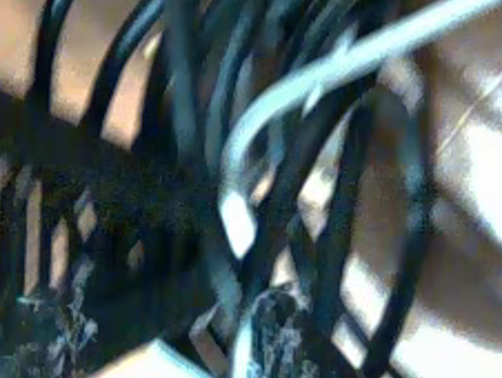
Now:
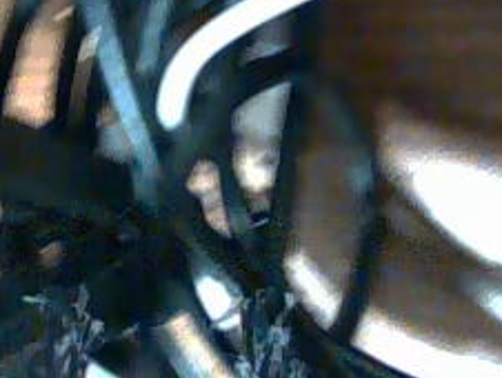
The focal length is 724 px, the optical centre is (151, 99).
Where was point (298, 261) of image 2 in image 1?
[353, 263]
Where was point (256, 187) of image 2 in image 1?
[320, 200]
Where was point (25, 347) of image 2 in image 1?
on the gripper
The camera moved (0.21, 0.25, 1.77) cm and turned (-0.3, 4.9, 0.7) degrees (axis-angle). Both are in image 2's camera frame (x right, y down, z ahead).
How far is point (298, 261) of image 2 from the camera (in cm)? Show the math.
Same point in image 1: (353, 263)
Lens distortion: small
With the camera's turn undone = (353, 263) rotated by (0.3, -4.9, -0.7) degrees = (289, 254)
Parallax in x = 289 - 298 = -9 px, too small to triangulate
Depth by eye: about 13.5 cm
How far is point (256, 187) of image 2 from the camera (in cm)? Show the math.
Same point in image 1: (320, 200)
Lens distortion: small
With the camera's turn undone = (320, 200) rotated by (0.3, -4.9, -0.7) degrees = (257, 193)
Parallax in y = 193 - 187 = 6 px, too small to triangulate
Depth by eye: about 13.3 cm
